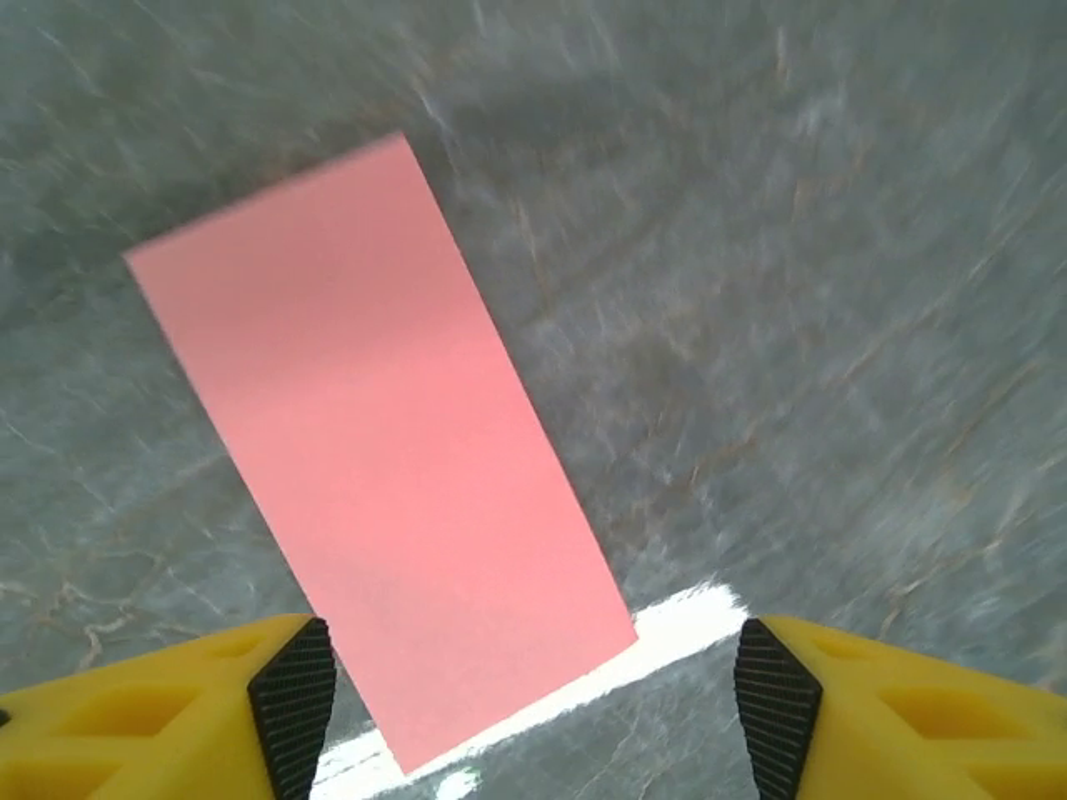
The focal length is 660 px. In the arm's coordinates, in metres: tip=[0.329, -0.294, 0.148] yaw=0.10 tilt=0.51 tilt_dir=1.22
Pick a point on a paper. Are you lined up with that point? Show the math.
Paper: at (324, 317)
Going straight down, the gripper lands at: (445, 504)
Gap right in the picture ~ -0.040 m
Gap up in the picture ~ 0.064 m
Picture right, in the arm's axes = (cos(yaw), sin(yaw)) = (cos(0.10), sin(0.10)) = (0.995, 0.100)
Picture up, in the arm's axes = (-sin(yaw), cos(yaw)) = (-0.100, 0.995)
Move = gap right * picture right + gap up * picture up = -0.040 * (0.995, 0.100) + 0.064 * (-0.100, 0.995) = (-0.046, 0.060) m
New position = tip + move = (0.329, -0.294) + (-0.046, 0.060) = (0.283, -0.234) m
Distance to move = sqrt((-0.046)**2 + 0.060**2) = 0.076 m
Lined up (within 0.02 m)? 0.076 >= 0.02, so no
